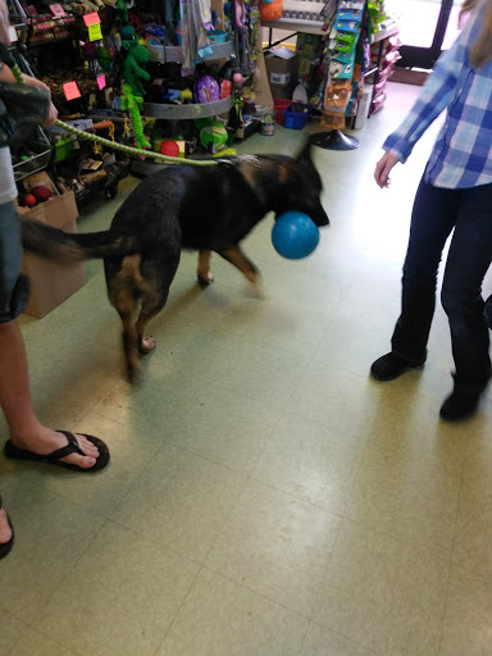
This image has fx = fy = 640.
- Work out how far the green rope leash seen at (x=112, y=142) is from the flip flop sandal seen at (x=62, y=452).
1) 0.56 m 2) 0.92 m
- 2
- Estimate the flip flop sandal seen at (x=62, y=452)'s real width, not how big it looks in the image.
1) 0.20 m 2) 0.10 m 3) 0.73 m 4) 0.38 m
- 2
- Which of the two, the green rope leash seen at (x=112, y=142) or the cardboard carton seen at (x=46, y=269), is further from the camera?
1) the cardboard carton 2) the green rope leash
- 1
- How wide is the black shoe seen at (x=391, y=367), so I know how far to open the claw?
1) 0.24 m 2) 0.09 m 3) 0.05 m 4) 0.15 m
- 2
- Find the depth of the hanging merchandise seen at (x=133, y=82).
1) 12.28 m 2) 3.10 m 3) 7.76 m 4) 4.90 m
- 2
